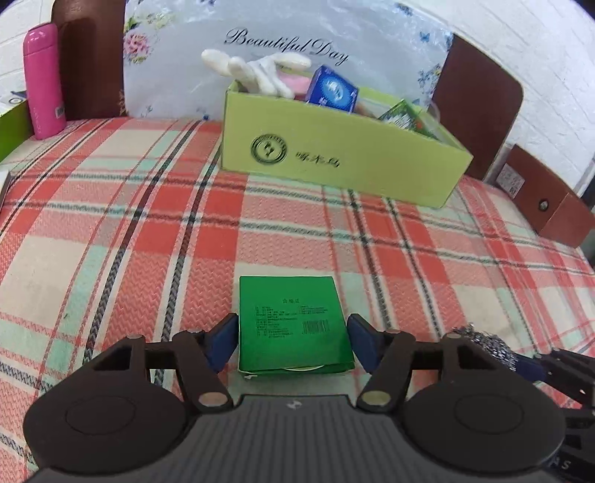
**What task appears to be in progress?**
The gripper appears to be picking up or putting down a small box.

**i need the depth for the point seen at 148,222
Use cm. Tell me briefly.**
21.1 cm, roughly.

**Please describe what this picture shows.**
A black gripper is positioned around a small green box on a table covered with a plaid cloth, with a light green box of assorted items, a pink bottle and a brown box further back.

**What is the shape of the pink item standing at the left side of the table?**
Roughly cylindrical

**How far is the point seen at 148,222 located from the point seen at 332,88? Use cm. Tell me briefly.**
Looks like 23.7 cm.

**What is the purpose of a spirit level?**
A spirit level is used to check whether a surface is horizontal or vertical.

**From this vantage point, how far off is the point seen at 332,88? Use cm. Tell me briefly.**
It's about 27.0 cm away.

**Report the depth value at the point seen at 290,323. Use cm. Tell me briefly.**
It's 14.1 cm away.

